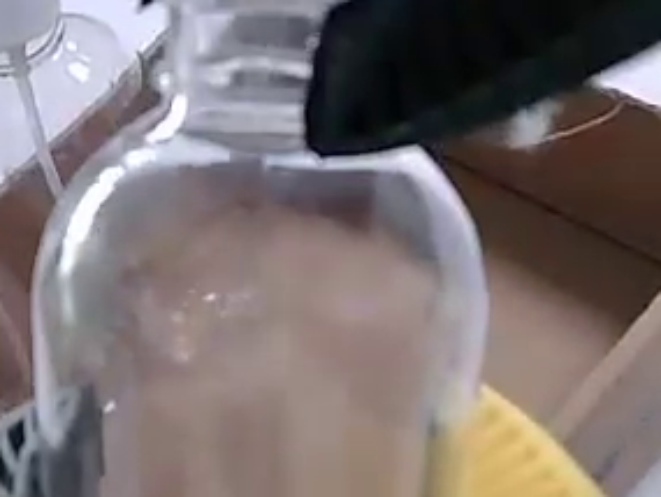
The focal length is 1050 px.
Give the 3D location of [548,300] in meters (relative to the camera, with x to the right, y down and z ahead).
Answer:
(0.050, 0.012, 0.256)

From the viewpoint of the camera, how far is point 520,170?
10.45 inches

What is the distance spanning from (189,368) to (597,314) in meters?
0.175

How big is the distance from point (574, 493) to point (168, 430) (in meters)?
0.040

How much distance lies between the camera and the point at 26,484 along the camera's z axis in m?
0.103

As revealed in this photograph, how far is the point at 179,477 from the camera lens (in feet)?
0.309

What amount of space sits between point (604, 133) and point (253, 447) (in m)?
0.165

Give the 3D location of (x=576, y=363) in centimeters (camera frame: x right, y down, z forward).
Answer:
(5.4, 2.6, 24.8)

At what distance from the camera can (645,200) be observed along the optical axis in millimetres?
244

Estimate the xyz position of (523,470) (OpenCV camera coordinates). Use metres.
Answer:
(0.019, 0.022, 0.109)

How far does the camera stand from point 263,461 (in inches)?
3.73

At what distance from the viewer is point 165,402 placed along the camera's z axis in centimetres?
9.4

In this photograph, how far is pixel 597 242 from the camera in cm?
26.1

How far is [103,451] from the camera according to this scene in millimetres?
96

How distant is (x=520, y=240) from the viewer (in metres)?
0.265
